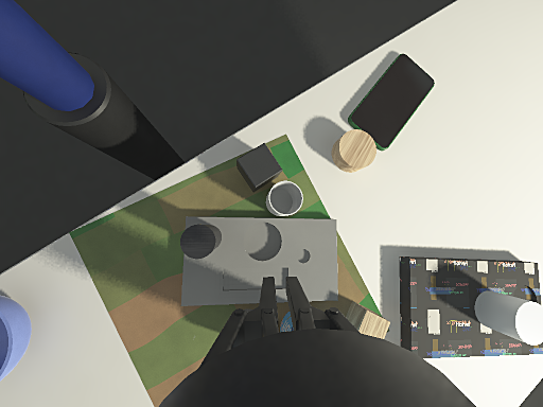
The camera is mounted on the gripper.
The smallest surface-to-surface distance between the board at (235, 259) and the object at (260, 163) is 3.3 centimeters.
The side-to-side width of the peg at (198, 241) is 3.1 centimeters.
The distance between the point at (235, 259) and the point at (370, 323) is 17.6 centimeters.
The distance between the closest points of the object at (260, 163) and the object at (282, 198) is 1.0 centimeters.
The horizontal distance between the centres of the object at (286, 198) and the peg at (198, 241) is 9.9 centimeters.
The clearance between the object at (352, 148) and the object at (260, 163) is 8.4 centimeters.
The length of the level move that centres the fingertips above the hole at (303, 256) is 4.9 centimeters.
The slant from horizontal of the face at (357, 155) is 0 degrees.
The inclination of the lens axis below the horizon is 80 degrees.
